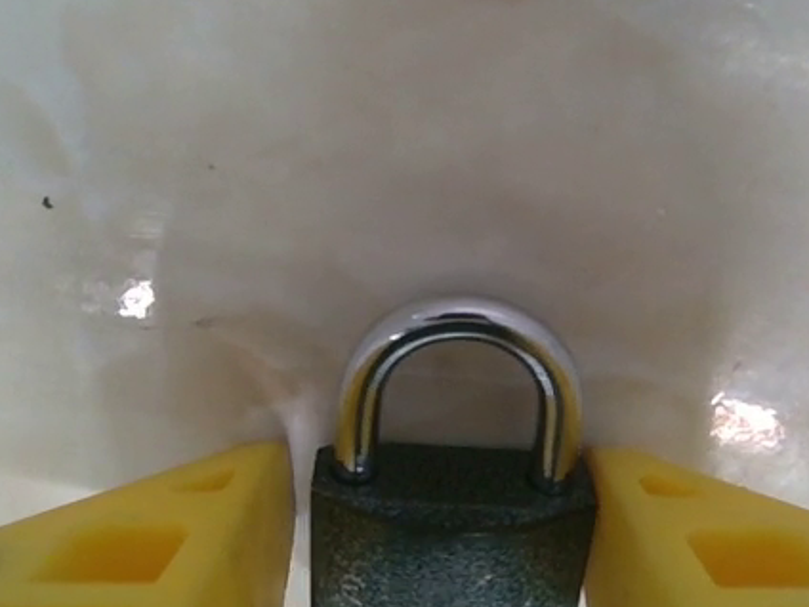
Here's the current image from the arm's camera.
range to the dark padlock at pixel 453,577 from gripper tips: 1.3 cm
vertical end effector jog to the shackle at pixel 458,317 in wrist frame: up: 2.7 cm
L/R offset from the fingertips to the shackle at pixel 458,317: right: 0.2 cm
